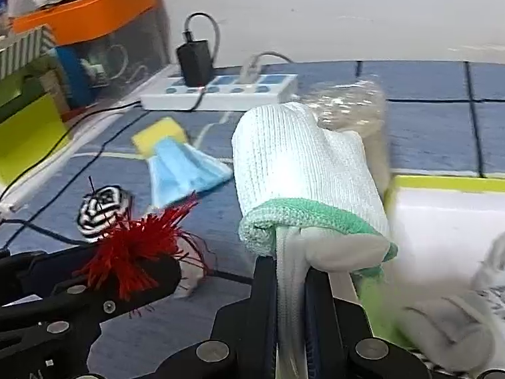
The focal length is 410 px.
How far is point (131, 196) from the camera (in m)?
0.45
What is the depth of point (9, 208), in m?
0.51
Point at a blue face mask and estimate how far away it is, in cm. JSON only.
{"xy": [181, 171], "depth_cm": 41.1}
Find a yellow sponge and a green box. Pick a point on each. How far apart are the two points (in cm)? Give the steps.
Yellow sponge: pixel (145, 141), depth ≈ 48.7 cm
Green box: pixel (19, 141), depth ≈ 55.3 cm
Offset across the image ≈ 25.0 cm
Depth offset = 55.3 − 48.7 = 6.6 cm
Distance = √(offset across the image² + depth offset²) = √(25.0² + 6.6²) = 25.9 cm
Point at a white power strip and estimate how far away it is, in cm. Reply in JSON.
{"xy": [226, 93], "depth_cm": 58.6}
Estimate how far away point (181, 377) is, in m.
0.07
